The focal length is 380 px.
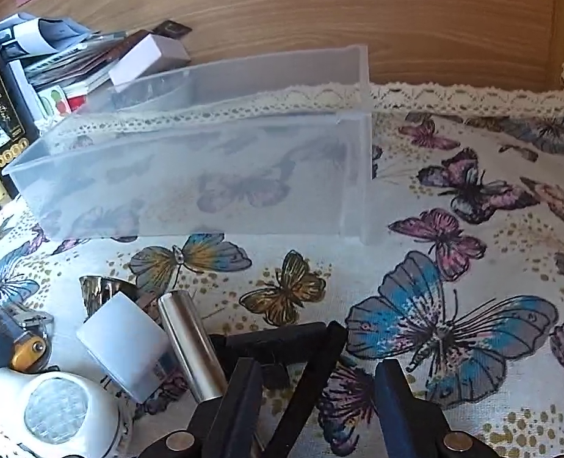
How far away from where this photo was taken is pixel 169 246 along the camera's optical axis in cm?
22.9

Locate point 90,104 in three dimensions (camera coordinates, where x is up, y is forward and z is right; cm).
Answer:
(12.4, 31.7, -18.5)

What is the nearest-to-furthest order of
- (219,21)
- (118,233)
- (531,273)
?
(531,273)
(118,233)
(219,21)

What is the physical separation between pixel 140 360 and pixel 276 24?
1.278 feet

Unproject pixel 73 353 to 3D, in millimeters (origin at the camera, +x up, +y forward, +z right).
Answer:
(-63, 176, -116)

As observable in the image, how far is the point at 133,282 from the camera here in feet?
0.690

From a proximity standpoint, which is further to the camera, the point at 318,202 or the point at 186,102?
the point at 186,102

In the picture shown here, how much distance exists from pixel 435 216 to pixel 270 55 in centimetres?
19.3

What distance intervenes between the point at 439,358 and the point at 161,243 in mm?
178

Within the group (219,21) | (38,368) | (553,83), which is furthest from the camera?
(219,21)

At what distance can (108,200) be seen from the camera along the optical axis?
0.226m

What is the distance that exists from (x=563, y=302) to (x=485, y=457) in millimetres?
111

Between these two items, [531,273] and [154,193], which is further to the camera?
[154,193]

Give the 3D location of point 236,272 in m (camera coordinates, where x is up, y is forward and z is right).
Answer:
(-0.023, 0.200, -0.024)

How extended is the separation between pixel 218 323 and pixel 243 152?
8.5cm

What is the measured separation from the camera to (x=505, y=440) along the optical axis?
3.71 inches

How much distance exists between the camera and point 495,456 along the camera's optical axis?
0.184ft

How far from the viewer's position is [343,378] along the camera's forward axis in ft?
0.463

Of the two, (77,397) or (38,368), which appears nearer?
(77,397)

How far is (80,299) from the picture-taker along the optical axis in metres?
0.209

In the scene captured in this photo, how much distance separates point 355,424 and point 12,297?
254 millimetres

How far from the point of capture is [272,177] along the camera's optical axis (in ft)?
0.635

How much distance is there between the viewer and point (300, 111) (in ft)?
1.165
